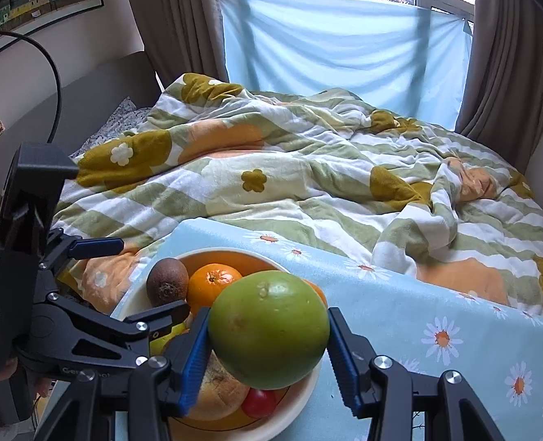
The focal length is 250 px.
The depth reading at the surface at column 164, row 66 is 1147 millimetres.
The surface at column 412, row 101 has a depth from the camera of 1101 millimetres.
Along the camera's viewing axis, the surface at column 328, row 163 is 654 millimetres out.
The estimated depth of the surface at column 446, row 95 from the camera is 992 millimetres.
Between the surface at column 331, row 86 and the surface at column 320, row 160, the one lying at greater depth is the surface at column 331, row 86.
